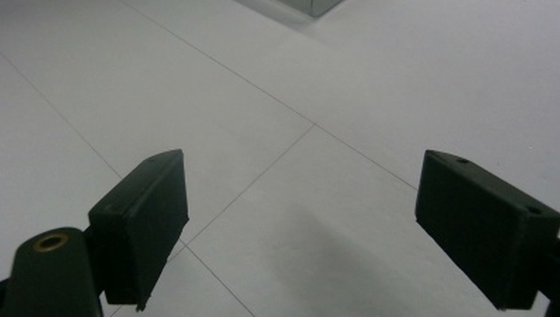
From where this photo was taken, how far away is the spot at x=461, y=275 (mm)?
131
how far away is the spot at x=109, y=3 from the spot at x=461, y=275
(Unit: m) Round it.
0.29
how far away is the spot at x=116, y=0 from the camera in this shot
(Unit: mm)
240
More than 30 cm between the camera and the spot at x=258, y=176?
No.
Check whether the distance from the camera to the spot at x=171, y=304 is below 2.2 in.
No.
